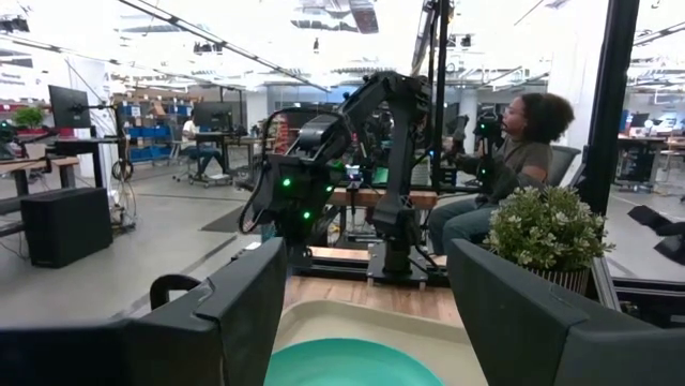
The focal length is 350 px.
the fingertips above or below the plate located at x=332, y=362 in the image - above
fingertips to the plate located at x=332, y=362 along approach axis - 22.1 cm
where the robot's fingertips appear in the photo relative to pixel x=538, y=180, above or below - below
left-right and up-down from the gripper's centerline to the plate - left: 2.6 cm, then down: 27.0 cm
